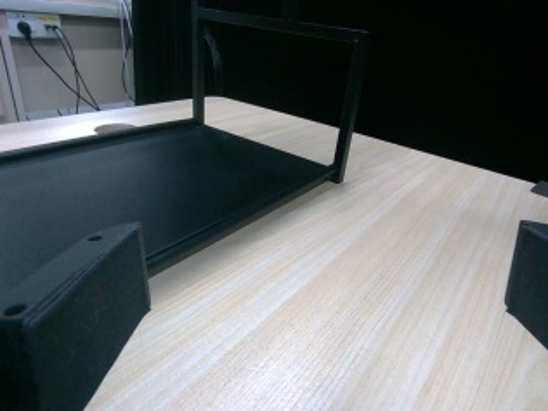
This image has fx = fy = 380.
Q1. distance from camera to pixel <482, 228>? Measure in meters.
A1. The camera is 0.305 meters from pixel <482, 228>.

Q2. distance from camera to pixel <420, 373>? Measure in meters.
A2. The camera is 0.170 meters from pixel <420, 373>.

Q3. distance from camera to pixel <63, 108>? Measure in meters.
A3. The camera is 1.618 meters from pixel <63, 108>.

